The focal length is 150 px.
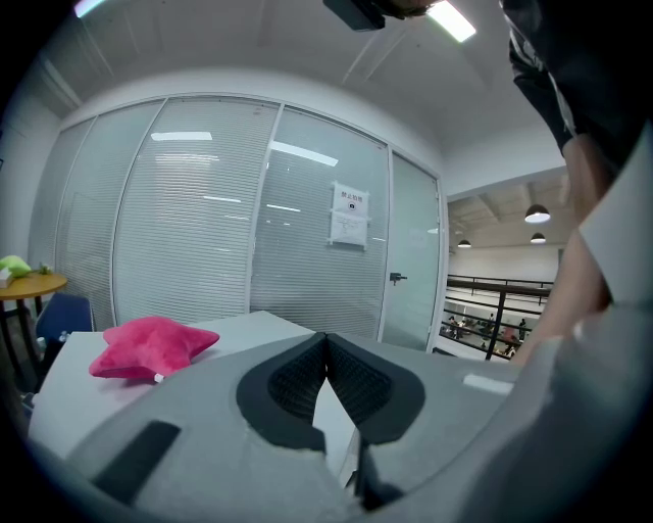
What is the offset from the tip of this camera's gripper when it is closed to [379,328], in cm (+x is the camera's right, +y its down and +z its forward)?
(47.8, 59.1, 123.1)

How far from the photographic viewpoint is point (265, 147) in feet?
3.104

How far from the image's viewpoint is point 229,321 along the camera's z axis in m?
0.693

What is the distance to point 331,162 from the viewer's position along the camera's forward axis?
1142 millimetres

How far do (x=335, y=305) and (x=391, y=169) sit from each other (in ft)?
4.673

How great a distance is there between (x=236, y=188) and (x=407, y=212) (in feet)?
5.187

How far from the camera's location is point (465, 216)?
2570mm

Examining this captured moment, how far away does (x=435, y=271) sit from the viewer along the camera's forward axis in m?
1.712

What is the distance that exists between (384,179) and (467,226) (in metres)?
2.700

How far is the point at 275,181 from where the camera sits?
988 mm

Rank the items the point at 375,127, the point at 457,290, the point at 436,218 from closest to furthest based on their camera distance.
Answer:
1. the point at 375,127
2. the point at 436,218
3. the point at 457,290

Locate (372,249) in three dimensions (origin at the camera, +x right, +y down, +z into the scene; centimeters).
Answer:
(39.4, -8.8, 130.0)

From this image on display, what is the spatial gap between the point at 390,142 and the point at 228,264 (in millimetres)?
1920

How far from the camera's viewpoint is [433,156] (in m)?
1.696

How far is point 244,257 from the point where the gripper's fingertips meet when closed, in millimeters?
981

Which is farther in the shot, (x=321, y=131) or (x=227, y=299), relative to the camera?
(x=321, y=131)

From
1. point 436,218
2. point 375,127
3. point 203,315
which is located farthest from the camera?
point 436,218

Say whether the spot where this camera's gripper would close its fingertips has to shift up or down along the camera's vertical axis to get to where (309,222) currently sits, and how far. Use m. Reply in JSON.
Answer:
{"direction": "up", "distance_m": 0.325}

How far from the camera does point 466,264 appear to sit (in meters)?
2.596

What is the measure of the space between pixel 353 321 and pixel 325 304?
30.5 centimetres

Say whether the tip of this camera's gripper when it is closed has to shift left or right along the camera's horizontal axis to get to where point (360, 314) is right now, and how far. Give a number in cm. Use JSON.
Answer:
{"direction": "right", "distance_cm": 27.7}

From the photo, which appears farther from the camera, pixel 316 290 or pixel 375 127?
pixel 375 127

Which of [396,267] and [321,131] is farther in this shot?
[396,267]

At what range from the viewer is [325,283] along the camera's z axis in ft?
3.733

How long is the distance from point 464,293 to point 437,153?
2.783 m

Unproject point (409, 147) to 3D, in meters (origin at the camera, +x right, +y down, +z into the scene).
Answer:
(1.002, -1.370, 1.502)

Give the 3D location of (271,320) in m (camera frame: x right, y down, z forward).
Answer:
(-0.312, 0.340, 0.808)
